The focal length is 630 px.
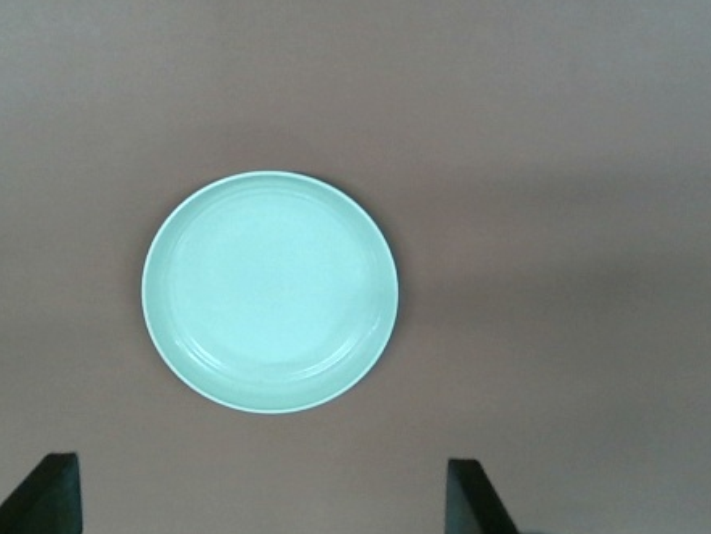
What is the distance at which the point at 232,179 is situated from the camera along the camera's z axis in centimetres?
45.1

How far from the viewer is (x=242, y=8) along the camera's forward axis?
0.44 m

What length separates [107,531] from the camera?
0.56 meters

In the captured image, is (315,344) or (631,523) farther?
(631,523)

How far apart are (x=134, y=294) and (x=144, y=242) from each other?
0.147ft

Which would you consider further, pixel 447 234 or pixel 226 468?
pixel 226 468

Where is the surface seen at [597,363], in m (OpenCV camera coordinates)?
(0.203, 0.081, 0.544)

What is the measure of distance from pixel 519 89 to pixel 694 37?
0.13m

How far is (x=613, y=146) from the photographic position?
1.612ft

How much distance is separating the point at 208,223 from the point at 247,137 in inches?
2.85

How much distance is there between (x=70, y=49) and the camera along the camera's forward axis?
439 millimetres

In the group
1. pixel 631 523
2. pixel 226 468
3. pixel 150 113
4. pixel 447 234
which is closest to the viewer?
pixel 150 113

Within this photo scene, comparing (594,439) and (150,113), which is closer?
(150,113)

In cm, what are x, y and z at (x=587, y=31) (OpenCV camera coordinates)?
(17.0, -17.4, 46.5)

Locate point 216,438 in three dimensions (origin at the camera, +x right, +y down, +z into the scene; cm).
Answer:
(-12.1, 14.9, 54.1)

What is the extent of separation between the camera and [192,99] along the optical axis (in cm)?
45.6

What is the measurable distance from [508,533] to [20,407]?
51.6cm

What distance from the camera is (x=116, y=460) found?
0.54 metres

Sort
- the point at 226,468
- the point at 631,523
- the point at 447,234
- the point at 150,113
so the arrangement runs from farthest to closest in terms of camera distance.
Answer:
the point at 631,523 → the point at 226,468 → the point at 447,234 → the point at 150,113

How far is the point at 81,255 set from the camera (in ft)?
1.59

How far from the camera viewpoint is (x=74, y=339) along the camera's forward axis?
505mm

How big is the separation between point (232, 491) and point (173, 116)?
13.00 inches

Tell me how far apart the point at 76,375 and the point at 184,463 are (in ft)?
0.40
